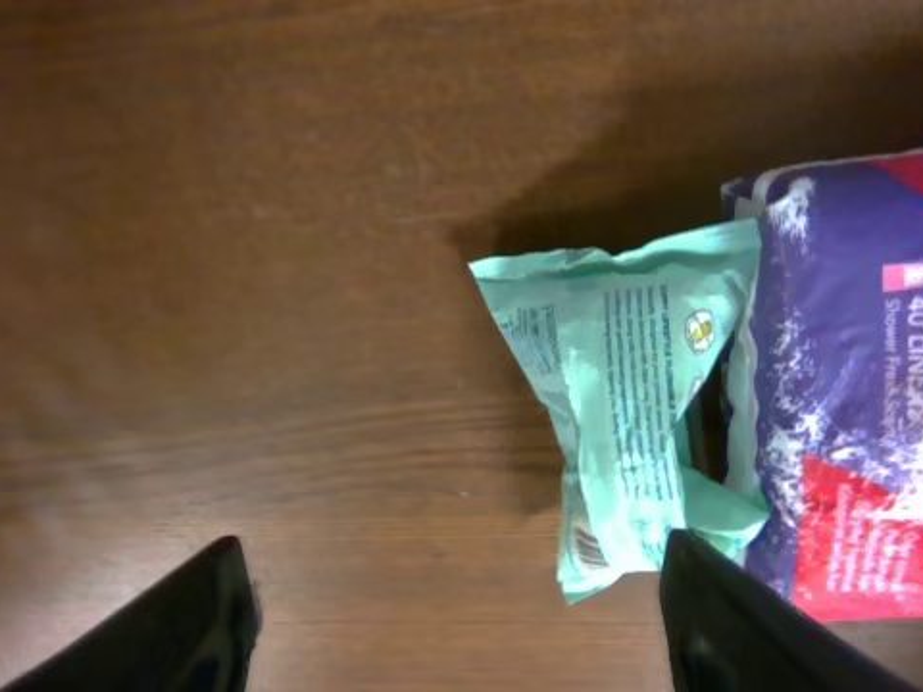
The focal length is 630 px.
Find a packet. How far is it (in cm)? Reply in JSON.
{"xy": [900, 368], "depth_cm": 15.2}
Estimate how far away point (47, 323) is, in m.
0.24
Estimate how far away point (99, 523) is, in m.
0.27
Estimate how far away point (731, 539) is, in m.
0.19
